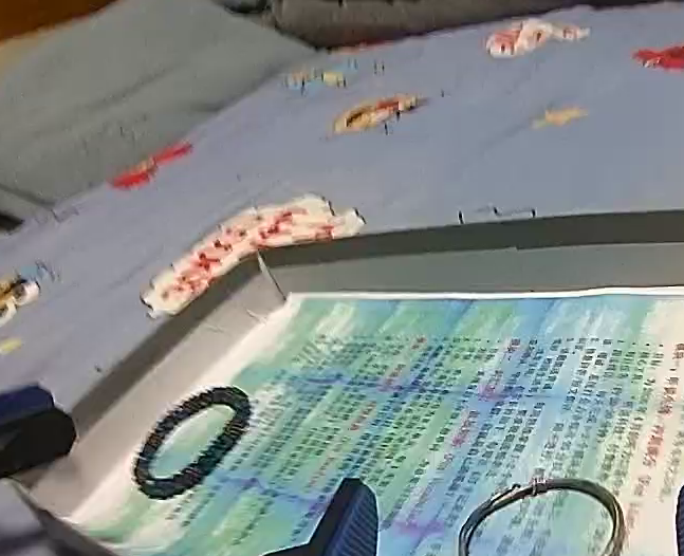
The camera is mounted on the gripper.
The camera is separated from point x=570, y=47 by 734 mm.
Between point x=65, y=257 and point x=407, y=453, the one more in the foreground is point x=407, y=453.
From the viewpoint of this photo, point x=493, y=487 is 187 mm away.
